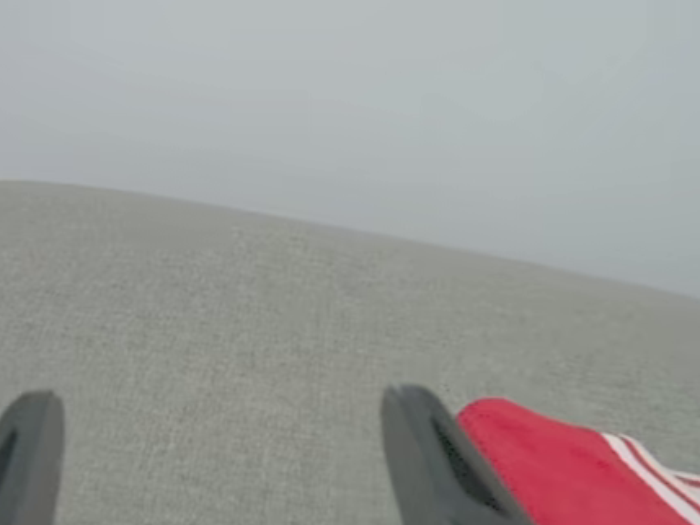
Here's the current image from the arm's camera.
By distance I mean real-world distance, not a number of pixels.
Input: How far is the spot at pixel (95, 170) from the spot at pixel (113, 260)?
Output: 23.0 cm
Input: Find the distance between the spot at pixel (687, 39) and the camera.
Output: 54.0 cm
Input: So how far away from us is the spot at pixel (116, 470) in this picture?
Output: 27.9 cm
